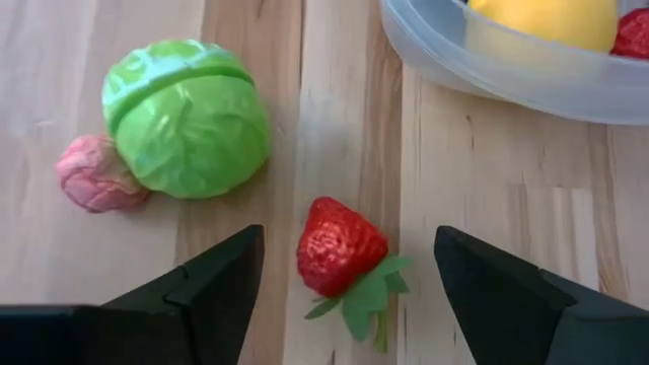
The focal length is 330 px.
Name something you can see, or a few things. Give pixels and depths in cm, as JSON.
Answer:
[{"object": "green cabbage", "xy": [188, 132], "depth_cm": 8.9}, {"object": "red strawberry", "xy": [340, 248], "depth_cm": 9.9}]

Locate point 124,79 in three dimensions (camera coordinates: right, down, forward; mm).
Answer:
(-57, -30, 91)

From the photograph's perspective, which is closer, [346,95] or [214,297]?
[214,297]

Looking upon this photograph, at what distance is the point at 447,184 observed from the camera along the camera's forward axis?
5.31 inches

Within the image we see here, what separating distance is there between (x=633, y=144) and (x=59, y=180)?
22.6cm

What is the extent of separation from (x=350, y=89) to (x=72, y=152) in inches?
3.94

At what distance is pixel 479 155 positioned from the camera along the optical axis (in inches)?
5.42

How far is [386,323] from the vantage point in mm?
124

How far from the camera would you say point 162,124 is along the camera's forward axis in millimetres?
88

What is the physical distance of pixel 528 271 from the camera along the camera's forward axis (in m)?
0.074

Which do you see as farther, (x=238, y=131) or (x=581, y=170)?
(x=581, y=170)

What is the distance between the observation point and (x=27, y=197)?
11.9 cm

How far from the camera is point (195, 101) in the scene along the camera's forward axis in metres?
0.090

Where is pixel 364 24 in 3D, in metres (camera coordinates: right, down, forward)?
(0.016, -0.070, 0.141)

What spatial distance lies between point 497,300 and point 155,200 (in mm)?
116

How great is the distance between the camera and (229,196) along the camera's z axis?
12.6 centimetres

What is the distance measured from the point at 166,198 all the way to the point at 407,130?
0.098 metres

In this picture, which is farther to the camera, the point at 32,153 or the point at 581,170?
the point at 581,170
